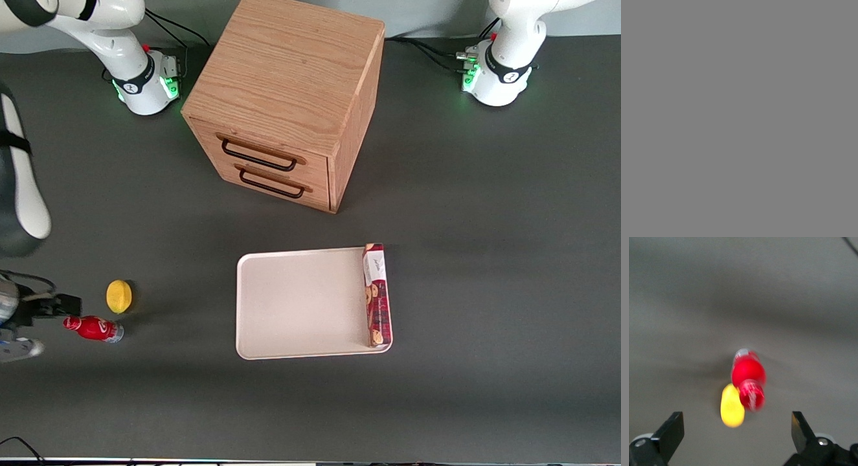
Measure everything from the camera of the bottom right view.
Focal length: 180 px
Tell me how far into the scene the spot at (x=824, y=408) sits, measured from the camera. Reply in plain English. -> Maybe 39.7 cm.
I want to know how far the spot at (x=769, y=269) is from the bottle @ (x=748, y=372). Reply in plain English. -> The distance is about 21.8 cm.
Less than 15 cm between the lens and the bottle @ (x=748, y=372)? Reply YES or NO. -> NO
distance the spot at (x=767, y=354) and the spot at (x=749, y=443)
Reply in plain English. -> Just about 20.2 cm.
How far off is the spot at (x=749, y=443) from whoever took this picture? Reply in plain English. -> Estimated at 40.2 cm.
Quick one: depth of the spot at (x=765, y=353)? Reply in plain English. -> Around 37.2 cm.
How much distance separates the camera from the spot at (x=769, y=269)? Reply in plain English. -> It's about 34.7 cm away.
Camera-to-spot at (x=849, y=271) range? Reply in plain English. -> It's roughly 35.3 cm from the lens.
